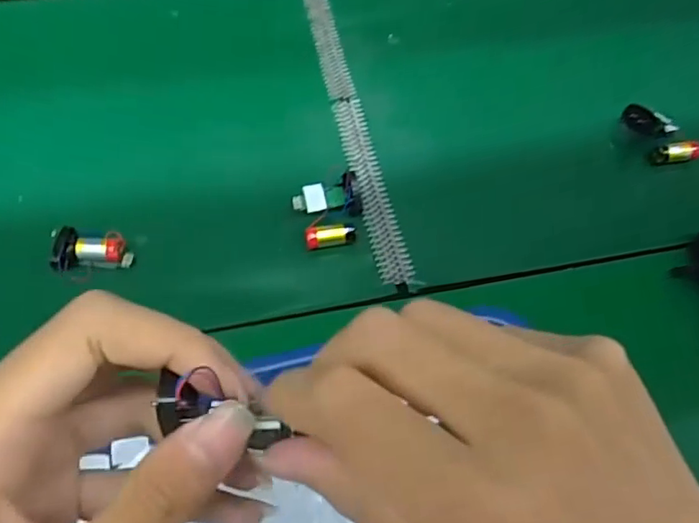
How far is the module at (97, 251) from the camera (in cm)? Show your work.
Edge pixels: (51, 254), (135, 254)
True size: about 6.0 cm
Size in pixels = 135 - 51 = 84 px
Focal length: about 560 px
Depth = focal length * true size / size in pixels = 560 * 6.0 / 84 = 40.0 cm
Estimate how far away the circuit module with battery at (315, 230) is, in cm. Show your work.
Edge pixels: (319, 183), (341, 245)
True size: about 5.0 cm
Size in pixels = sqrt((341 - 319)^2 + (245 - 183)^2) = 66 px
Depth = focal length * true size / size in pixels = 560 * 5.0 / 66 = 42.4 cm
